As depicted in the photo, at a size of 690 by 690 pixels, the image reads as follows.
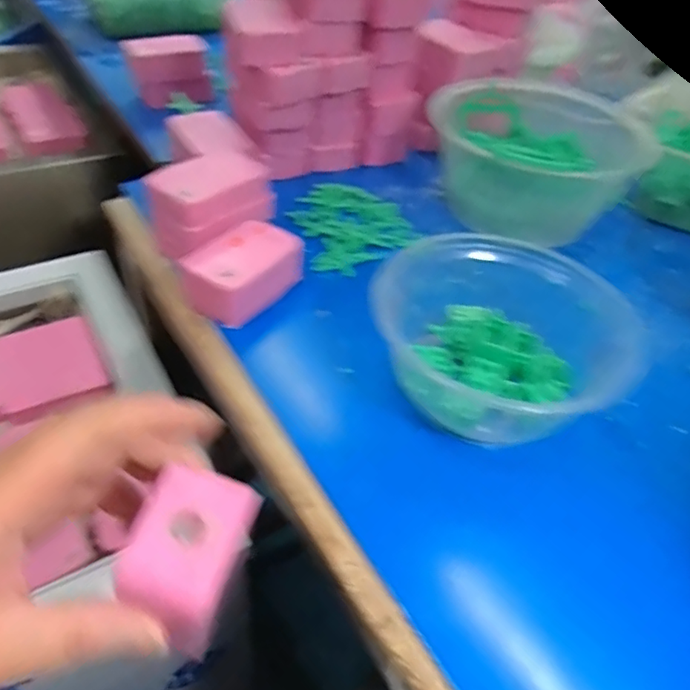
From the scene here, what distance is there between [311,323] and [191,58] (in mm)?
352

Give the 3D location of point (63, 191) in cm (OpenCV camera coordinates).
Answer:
(-34.8, -19.0, 72.6)

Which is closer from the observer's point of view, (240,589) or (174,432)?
(174,432)

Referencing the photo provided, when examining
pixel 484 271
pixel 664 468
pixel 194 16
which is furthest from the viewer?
pixel 194 16

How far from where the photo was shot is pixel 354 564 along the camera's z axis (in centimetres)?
26.5

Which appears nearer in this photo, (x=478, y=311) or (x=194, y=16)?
(x=478, y=311)

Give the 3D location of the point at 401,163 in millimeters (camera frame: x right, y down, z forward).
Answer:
(52, -166, 539)

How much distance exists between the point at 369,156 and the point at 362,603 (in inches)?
15.37

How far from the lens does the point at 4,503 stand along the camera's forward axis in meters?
0.177

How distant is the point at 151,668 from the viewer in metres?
0.484

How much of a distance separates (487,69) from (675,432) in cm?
33.9

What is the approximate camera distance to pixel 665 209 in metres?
0.487

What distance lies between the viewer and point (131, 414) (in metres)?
0.198

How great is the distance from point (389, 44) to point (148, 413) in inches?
15.08

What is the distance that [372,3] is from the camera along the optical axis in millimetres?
437

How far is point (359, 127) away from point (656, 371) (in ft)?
1.006

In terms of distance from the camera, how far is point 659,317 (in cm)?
40.3

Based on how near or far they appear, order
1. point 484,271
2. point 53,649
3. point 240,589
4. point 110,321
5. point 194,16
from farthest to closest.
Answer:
point 240,589, point 194,16, point 110,321, point 484,271, point 53,649

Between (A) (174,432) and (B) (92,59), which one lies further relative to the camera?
(B) (92,59)

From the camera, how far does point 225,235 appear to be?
38.7 centimetres

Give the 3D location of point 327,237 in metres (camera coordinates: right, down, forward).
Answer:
(-0.013, -0.080, 0.438)

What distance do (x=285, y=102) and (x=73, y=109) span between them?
0.518 m

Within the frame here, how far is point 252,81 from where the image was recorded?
43.2cm
